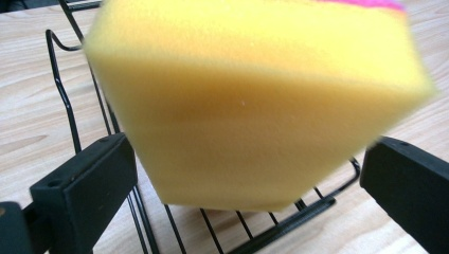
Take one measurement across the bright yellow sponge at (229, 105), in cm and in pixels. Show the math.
Actual size ≈ 6.2 cm
Opposite edges: (111, 105), (418, 105)
Size in the image = 418 - 111 = 307 px
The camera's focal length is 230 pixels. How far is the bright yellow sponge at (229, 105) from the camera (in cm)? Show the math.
Depth = focal length * actual size / size in the image = 230 * 6.2 / 307 = 4.6 cm
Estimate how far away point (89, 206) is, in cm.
6.3
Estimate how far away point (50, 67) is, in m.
0.219
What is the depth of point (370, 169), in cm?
8.3
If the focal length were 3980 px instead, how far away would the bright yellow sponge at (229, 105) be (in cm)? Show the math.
Depth = focal length * actual size / size in the image = 3980 * 6.2 / 307 = 80.4 cm
